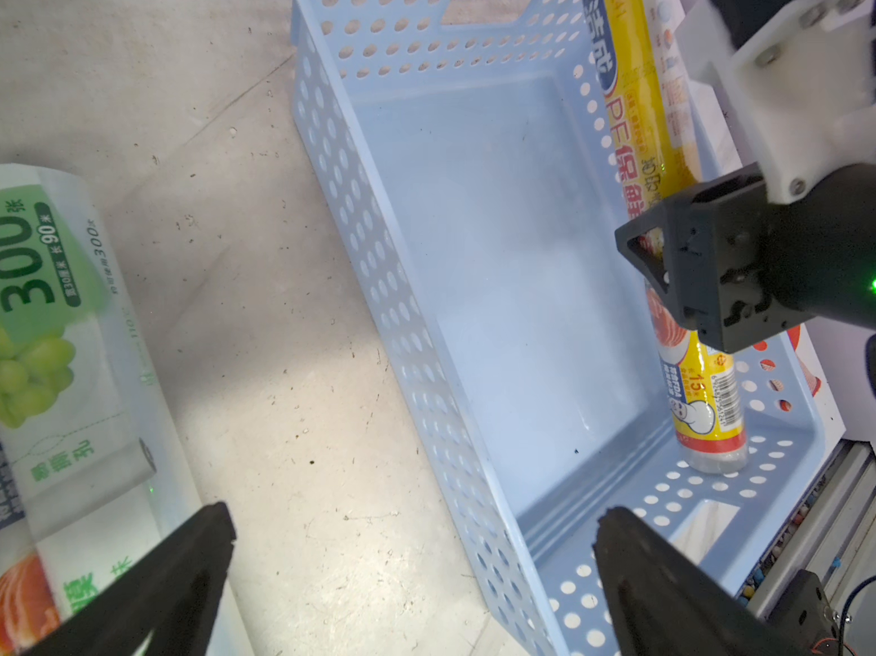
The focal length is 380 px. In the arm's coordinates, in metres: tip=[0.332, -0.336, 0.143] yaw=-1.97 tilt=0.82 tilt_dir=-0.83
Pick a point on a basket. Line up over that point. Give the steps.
Basket: pixel (452, 129)
Where the gripper would land: (328, 470)
Offset right in the picture: about 0.075 m
Offset up in the picture: about 0.214 m
Picture right, in the arm's axes = (cos(yaw), sin(yaw)) = (cos(-1.97), sin(-1.97)) = (-0.389, -0.921)
Picture up, in the arm's axes = (-sin(yaw), cos(yaw)) = (0.921, -0.389)
Move = offset right * picture right + offset up * picture up = 0.075 * (-0.389, -0.921) + 0.214 * (0.921, -0.389) = (0.168, -0.152) m
New position = tip + move = (0.332, -0.336) + (0.168, -0.152) = (0.500, -0.488) m
Length of the move = sqrt(0.168^2 + (-0.152)^2) = 0.227 m
Lined up to begin with (within 0.02 m)? 0.227 >= 0.02, so no
